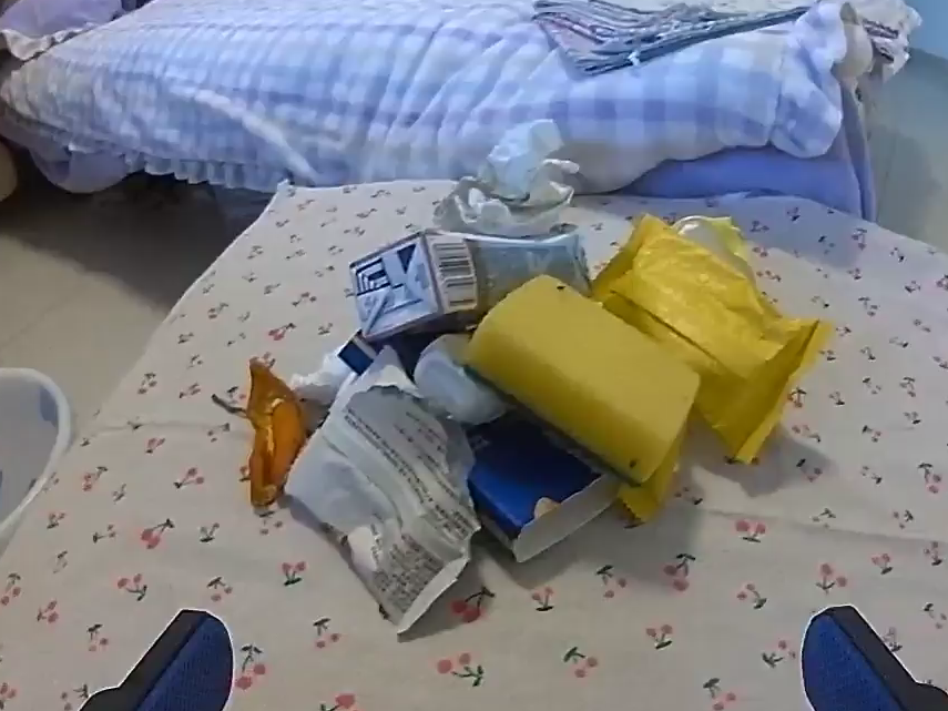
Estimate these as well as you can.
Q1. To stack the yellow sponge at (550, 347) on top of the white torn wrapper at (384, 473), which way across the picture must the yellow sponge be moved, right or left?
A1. left

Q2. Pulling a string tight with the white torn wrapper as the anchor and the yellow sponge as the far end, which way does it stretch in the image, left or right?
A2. right

